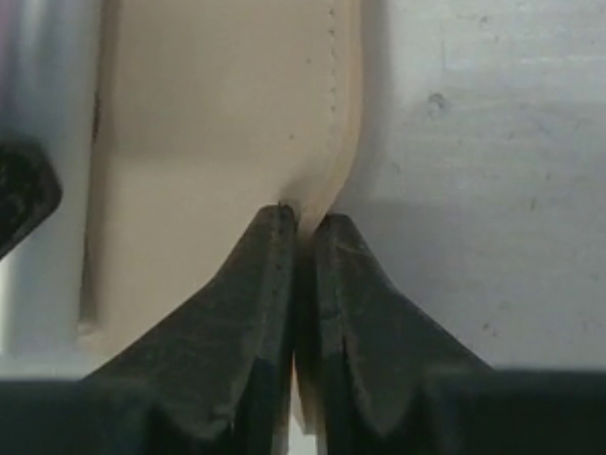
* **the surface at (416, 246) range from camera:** 15 cm
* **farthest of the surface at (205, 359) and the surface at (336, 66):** the surface at (336, 66)
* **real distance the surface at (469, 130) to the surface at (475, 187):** 1 cm
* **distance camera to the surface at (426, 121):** 14 cm
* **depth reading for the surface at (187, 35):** 14 cm
